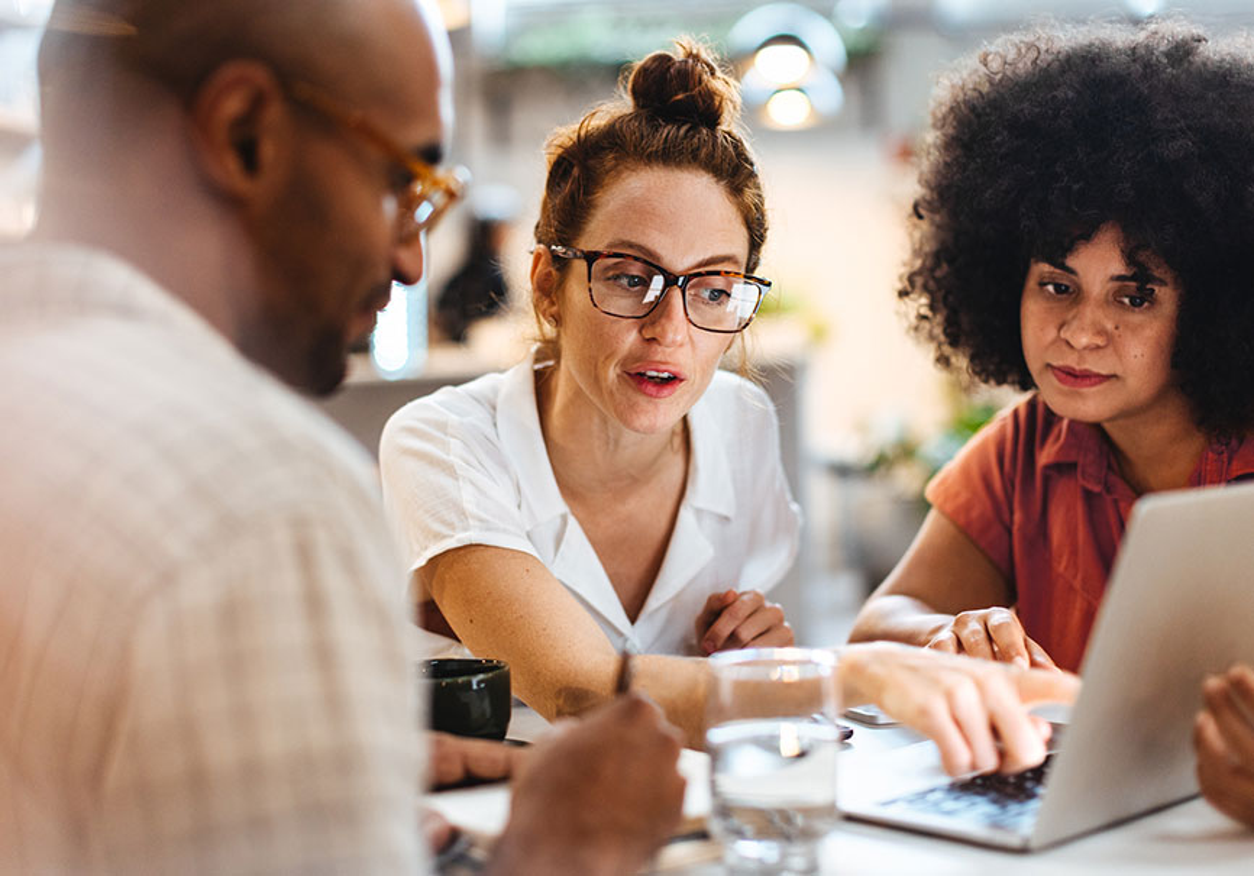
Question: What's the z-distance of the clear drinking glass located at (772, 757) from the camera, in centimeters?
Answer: 107.6

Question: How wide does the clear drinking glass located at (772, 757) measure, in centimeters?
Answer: 6.5

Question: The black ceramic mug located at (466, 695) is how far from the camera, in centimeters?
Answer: 123.0

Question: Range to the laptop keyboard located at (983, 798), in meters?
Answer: 1.187

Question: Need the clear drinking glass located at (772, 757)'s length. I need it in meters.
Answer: 0.117

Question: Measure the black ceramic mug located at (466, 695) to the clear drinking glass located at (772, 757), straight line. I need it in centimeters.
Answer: 23.3

